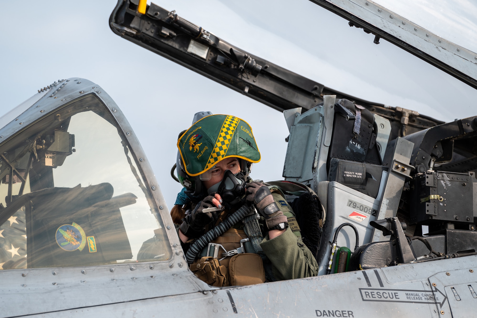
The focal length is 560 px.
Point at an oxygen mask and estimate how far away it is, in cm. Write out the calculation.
Location: (230, 187)
Edge pixels: (209, 194), (244, 179)
Apparent size = √((244 - 209)² + (194 - 179)²) = 38 px
Actual size ≈ 12.5 cm
Depth = focal length · actual size / apparent size = 560 · 12.5 / 38 = 184.2 cm
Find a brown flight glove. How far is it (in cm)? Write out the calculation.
Location: (264, 203)
Edge pixels: (249, 183), (279, 223)
Apparent size = √((279 - 249)² + (223 - 183)²) = 50 px
Actual size ≈ 15.4 cm
Depth = focal length · actual size / apparent size = 560 · 15.4 / 50 = 172.5 cm
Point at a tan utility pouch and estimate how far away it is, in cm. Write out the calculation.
Location: (210, 272)
Edge pixels: (192, 263), (227, 280)
Apparent size = √((227 - 192)² + (280 - 263)²) = 39 px
Actual size ≈ 12.1 cm
Depth = focal length · actual size / apparent size = 560 · 12.1 / 39 = 173.7 cm
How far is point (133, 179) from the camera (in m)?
1.538
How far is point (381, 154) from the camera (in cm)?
238.8
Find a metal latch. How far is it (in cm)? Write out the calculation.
Location: (236, 250)
Edge pixels: (220, 259), (249, 239)
Apparent size = √((249 - 220)² + (259 - 239)²) = 35 px
Actual size ≈ 11.0 cm
Depth = focal length · actual size / apparent size = 560 · 11.0 / 35 = 176.0 cm
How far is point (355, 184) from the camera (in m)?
2.194
